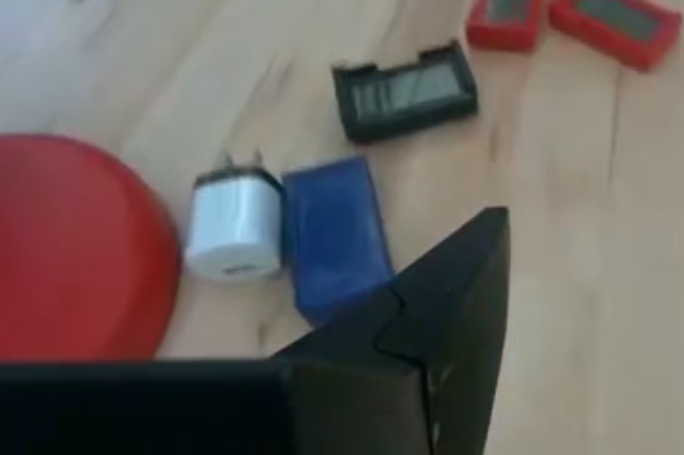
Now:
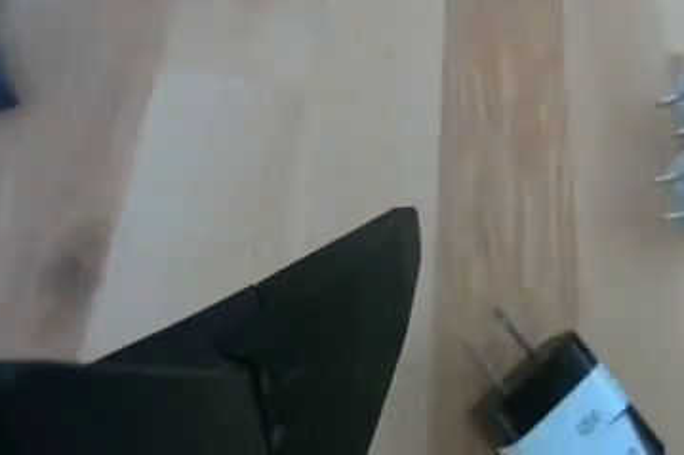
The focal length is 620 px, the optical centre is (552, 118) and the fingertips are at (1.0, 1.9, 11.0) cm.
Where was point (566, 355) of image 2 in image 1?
out of view
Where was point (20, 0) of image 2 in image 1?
[401, 218]
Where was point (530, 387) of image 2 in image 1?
out of view
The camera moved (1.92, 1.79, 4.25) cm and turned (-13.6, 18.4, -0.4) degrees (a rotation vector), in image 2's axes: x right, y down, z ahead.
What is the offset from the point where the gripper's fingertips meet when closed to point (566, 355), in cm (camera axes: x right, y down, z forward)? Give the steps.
Same point in image 1: out of view, so can't triangulate
Depth ≈ 15.7 cm
Right of the camera = (x − centre x) × depth ÷ focal length = (566 − 552) × 15.7 ÷ 620 = 0.4 cm
Down from the camera = (y − centre y) × depth ÷ focal length = (355 − 118) × 15.7 ÷ 620 = 6.0 cm
Offset = (right, down, depth) − fingertips = (0.4, 6.0, 15.7) − (1.0, 1.9, 11.0) = (-0.6, 4.1, 4.7) cm
Between the fingers? no
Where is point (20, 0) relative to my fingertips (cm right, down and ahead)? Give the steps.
Same point in image 1: (401, 218)
Lens distortion: small
With the camera's turn undone = (401, 218) rotated by (13.6, -18.4, 0.4) degrees = (165, 70)
Disparity in x = 165 − 20 = 145 px
Pixels from centre = 165 − 552 = -387 px
Depth = (focal length × move right − pixels from centre × move ahead) ÷ disparity = (620 × 1.92 − (-387) × 4.25) ÷ 145 = (1190.4 − (-1644.75)) ÷ 145 = 2835.15 ÷ 145 = 19.6 cm
Right of the camera ≈ -17.1 cm
Down from the camera ≈ -3.7 cm
Offset = (right, down, depth) − fingertips = (-17.1, -3.7, 19.6) − (1.0, 1.9, 11.0) = (-18.1, -5.6, 8.6) cm
Between the fingers? no
